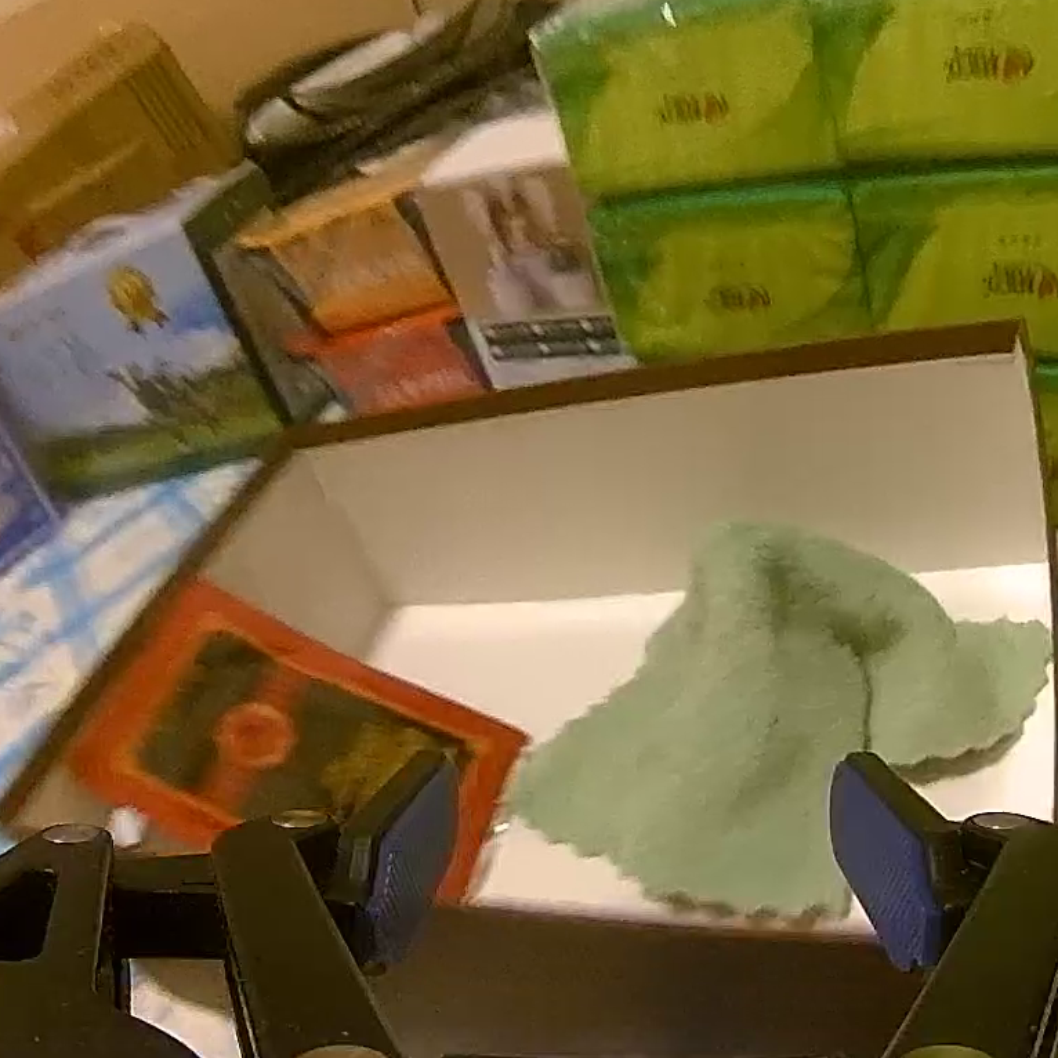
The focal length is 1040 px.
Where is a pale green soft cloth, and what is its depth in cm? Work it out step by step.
Pixel: (801, 652)
Edge pixels: (650, 893), (909, 578)
Span in the image = √((909 - 650)² + (893 - 578)²) = 408 px
Actual span ≈ 14.0 cm
Distance from the camera = focal length × actual span / span in the image = 1040 × 14.0 / 408 = 35.7 cm
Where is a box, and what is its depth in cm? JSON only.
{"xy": [111, 127], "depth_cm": 121.6}
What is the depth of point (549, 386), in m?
0.42
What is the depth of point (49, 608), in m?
0.69
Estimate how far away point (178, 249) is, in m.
0.67
